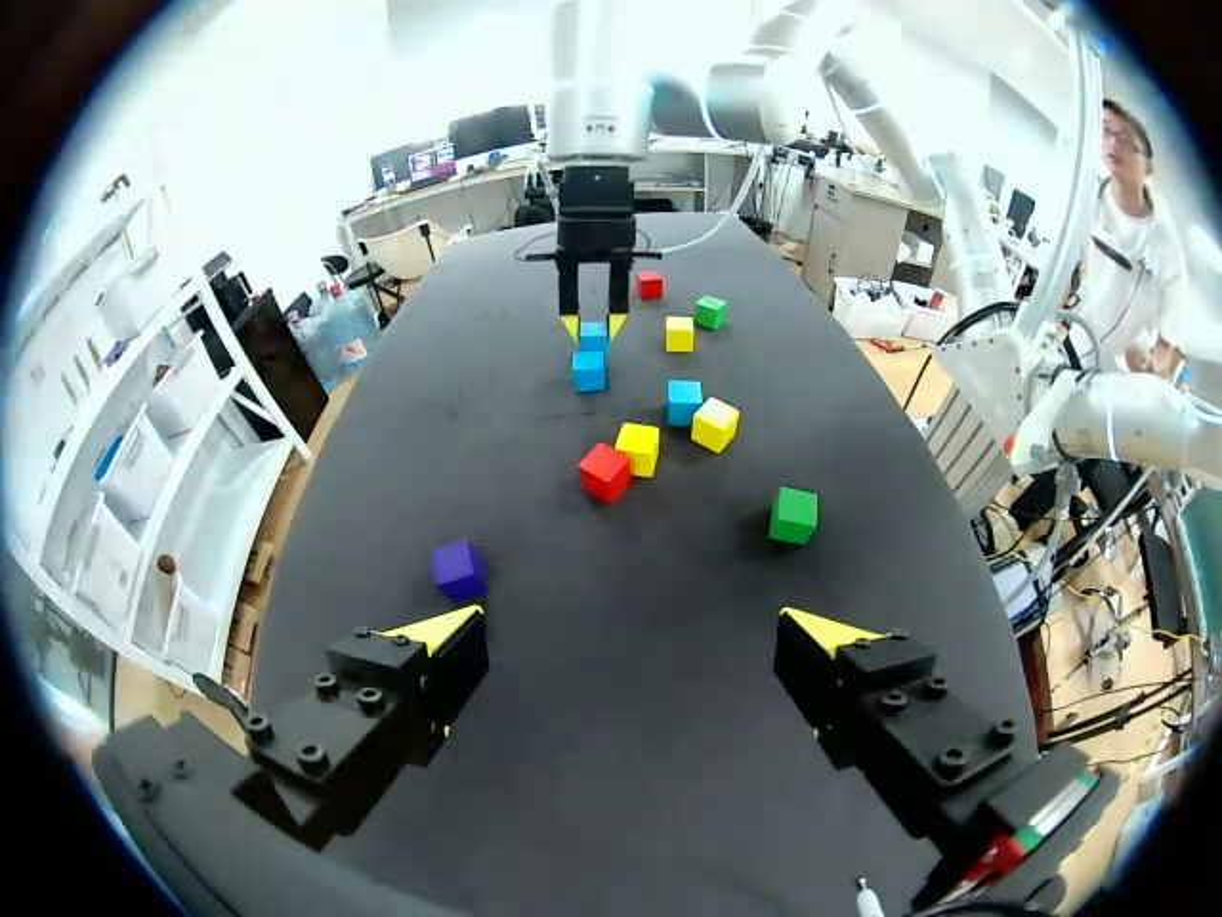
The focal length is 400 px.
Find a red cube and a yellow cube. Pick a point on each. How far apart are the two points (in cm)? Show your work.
Red cube: pixel (604, 469), depth ≈ 30.6 cm
Yellow cube: pixel (715, 425), depth ≈ 32.9 cm
Difference across the image ≈ 9.7 cm
Depth difference = 32.9 − 30.6 = 2.3 cm
Distance = √(difference across the image² + depth difference²) = √(9.7² + 2.3²) = 10.0 cm
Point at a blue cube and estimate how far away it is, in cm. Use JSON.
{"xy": [684, 396], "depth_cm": 35.3}
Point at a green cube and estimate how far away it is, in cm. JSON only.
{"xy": [795, 511], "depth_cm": 27.4}
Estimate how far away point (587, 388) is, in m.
0.401
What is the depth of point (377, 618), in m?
0.256
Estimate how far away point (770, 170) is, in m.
2.032
